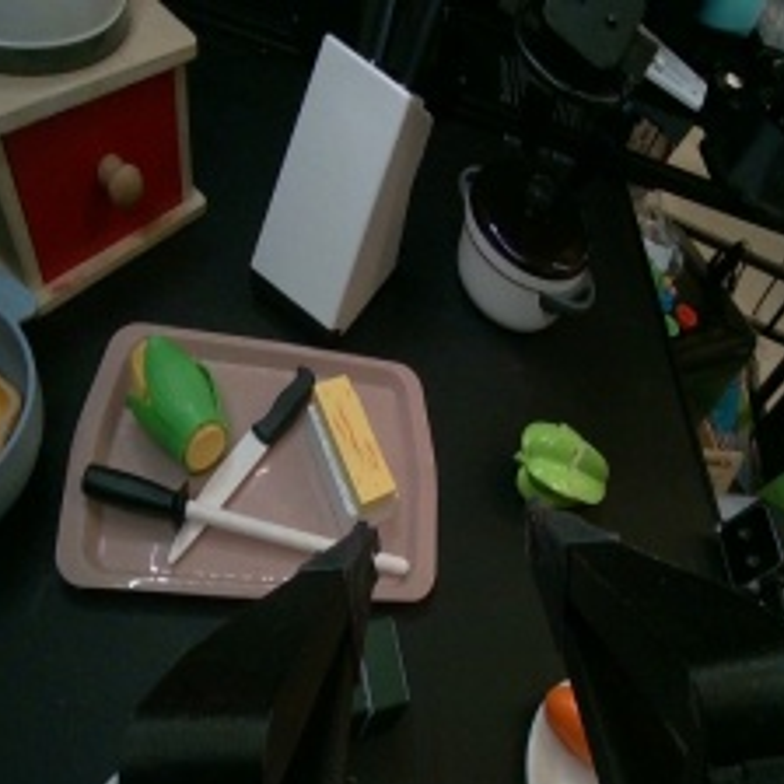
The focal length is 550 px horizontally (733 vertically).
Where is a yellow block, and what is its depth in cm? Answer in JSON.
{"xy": [351, 439], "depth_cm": 37.6}
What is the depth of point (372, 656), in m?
0.304
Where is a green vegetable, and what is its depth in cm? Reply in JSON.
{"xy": [183, 400], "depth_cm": 34.2}
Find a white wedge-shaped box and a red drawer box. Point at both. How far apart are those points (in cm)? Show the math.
White wedge-shaped box: at (337, 176), depth ~ 40.5 cm
Red drawer box: at (106, 166), depth ~ 37.5 cm
Gap across the image ~ 15.4 cm
Depth gap = 40.5 - 37.5 = 3.0 cm
Distance = sqrt(gap across the image**2 + depth gap**2) = sqrt(15.4**2 + 3.0**2) = 15.7 cm
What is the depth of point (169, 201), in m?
0.443
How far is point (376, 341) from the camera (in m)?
0.463
